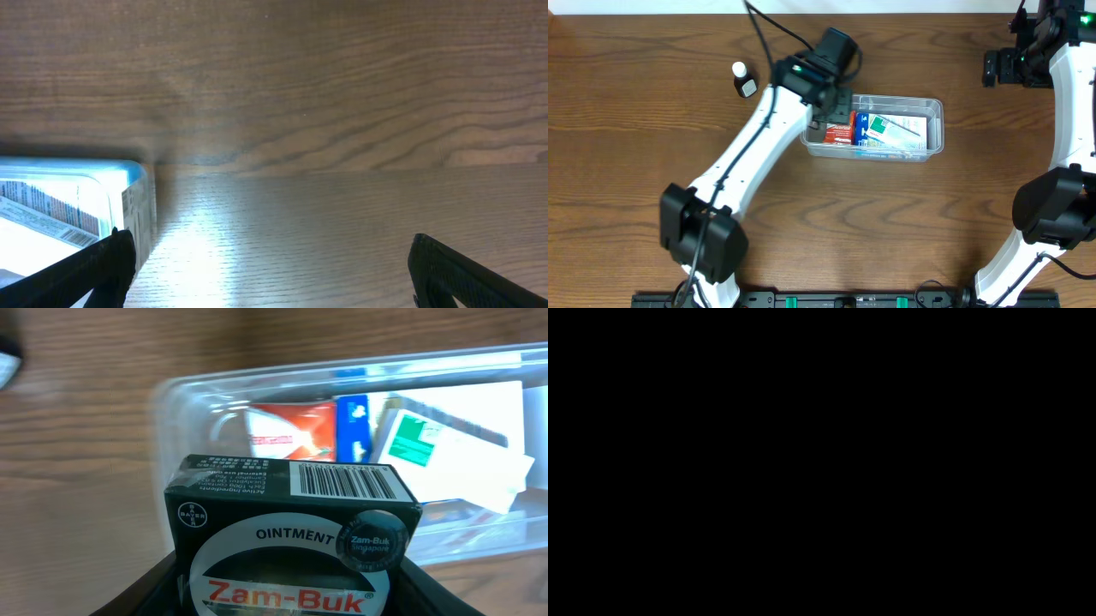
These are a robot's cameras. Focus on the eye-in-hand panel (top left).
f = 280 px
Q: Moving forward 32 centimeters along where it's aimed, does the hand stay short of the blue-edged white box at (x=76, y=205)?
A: no
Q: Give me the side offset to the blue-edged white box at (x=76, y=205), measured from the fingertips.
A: Close to 17.8 centimeters to the left.
